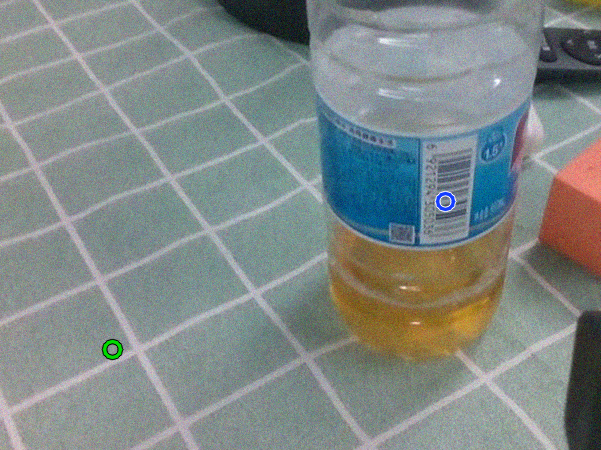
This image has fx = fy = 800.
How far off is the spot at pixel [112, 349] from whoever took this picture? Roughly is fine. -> The scene depth at the spot at pixel [112, 349] is 0.29 m.
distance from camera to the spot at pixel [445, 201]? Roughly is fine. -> The range from the camera to the spot at pixel [445, 201] is 0.22 m.
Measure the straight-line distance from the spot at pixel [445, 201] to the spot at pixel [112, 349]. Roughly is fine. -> The straight-line distance between the spot at pixel [445, 201] and the spot at pixel [112, 349] is 0.14 m.
